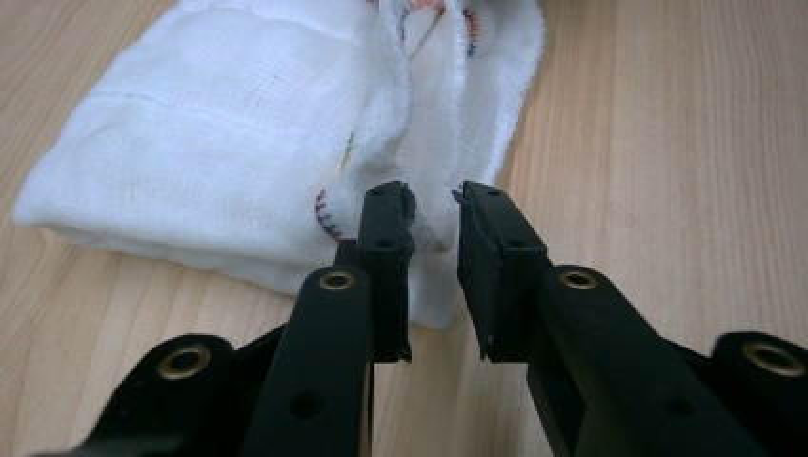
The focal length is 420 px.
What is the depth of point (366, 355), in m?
0.058
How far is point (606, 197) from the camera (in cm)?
13.6
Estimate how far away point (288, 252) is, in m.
0.114
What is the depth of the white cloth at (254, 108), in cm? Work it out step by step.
True span ≈ 13.1 cm
Edges: (105, 72), (498, 168)
Span in pixels = √((498 − 105)² + (168 − 72)²) = 405 px
Depth = focal length × true span / span in pixels = 420 × 13.1 / 405 = 13.6 cm
